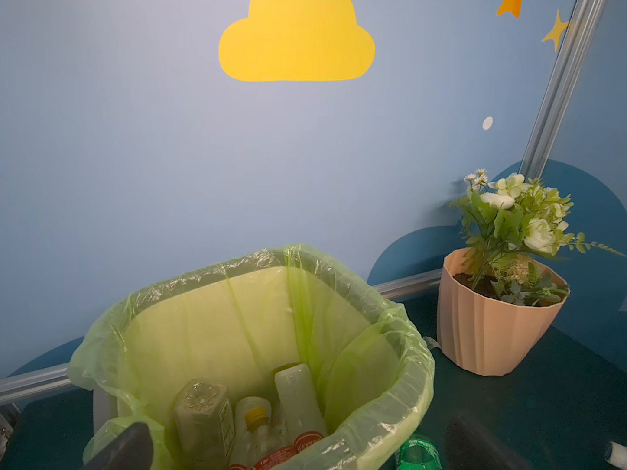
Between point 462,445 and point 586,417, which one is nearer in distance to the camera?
point 462,445

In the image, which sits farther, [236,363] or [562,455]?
[562,455]

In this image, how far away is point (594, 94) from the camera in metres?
0.63

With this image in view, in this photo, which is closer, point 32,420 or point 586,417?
point 32,420

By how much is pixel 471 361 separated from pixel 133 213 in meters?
0.64

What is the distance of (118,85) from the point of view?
37.0 centimetres

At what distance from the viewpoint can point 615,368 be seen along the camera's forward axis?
619mm

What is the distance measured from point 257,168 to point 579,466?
0.67m

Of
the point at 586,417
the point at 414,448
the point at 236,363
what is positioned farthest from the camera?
the point at 586,417

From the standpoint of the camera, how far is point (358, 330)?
29.8 cm

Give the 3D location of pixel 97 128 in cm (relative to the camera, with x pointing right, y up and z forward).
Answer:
(-28.7, 13.0, 37.7)

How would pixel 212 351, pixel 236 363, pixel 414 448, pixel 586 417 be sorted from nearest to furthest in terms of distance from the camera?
1. pixel 212 351
2. pixel 236 363
3. pixel 414 448
4. pixel 586 417

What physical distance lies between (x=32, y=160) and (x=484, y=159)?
0.80 meters

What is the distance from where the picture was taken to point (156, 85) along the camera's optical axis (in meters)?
0.39

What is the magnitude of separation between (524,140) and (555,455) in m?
0.58

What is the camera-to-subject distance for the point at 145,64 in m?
0.38

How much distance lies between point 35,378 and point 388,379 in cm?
55.8

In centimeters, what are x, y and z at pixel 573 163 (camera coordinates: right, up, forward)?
(54.6, 13.6, 67.5)

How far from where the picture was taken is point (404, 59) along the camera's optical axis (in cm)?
51.5

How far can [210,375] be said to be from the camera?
358 millimetres

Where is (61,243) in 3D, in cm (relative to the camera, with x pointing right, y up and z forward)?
(-37.7, -1.1, 40.7)

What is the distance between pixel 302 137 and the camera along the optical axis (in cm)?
49.6

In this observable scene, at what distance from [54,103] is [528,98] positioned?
2.713ft
